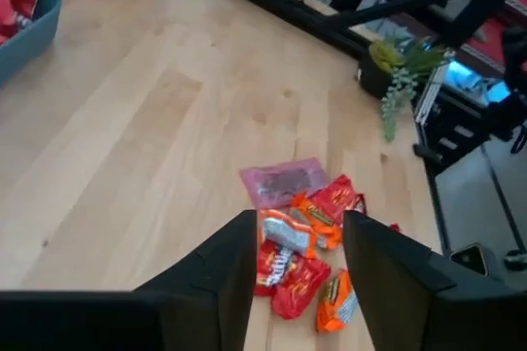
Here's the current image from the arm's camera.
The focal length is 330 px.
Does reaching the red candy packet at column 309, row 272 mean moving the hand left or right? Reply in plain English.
To center on the red candy packet at column 309, row 272, the arm must translate right.
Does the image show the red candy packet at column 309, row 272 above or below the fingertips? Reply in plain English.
The red candy packet at column 309, row 272 appears below the fingertips in the image.
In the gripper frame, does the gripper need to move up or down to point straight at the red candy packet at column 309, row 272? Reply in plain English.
To aim directly at the red candy packet at column 309, row 272, the end effector must shift, in its own frame, down.
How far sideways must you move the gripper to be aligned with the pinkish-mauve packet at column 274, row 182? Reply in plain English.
The lateral move that lines the hand up with the pinkish-mauve packet at column 274, row 182 is 0.2 inches left.
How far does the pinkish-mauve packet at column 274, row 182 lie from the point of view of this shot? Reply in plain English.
The estimated depth of the pinkish-mauve packet at column 274, row 182 from the camera is 15.1 inches.
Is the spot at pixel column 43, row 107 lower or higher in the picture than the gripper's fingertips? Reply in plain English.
In the picture, the spot at pixel column 43, row 107 appears higher than the gripper's fingertips.
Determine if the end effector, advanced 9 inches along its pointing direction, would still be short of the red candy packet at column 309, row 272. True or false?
false
